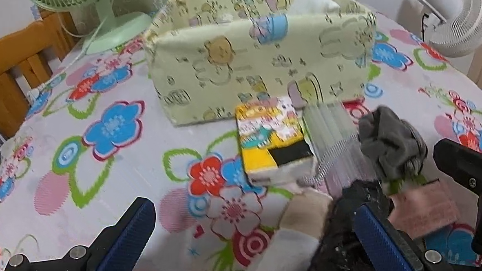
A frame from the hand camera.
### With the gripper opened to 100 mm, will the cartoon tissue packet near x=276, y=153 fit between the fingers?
Yep.

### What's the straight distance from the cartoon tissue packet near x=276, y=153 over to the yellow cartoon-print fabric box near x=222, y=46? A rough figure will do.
88 mm.

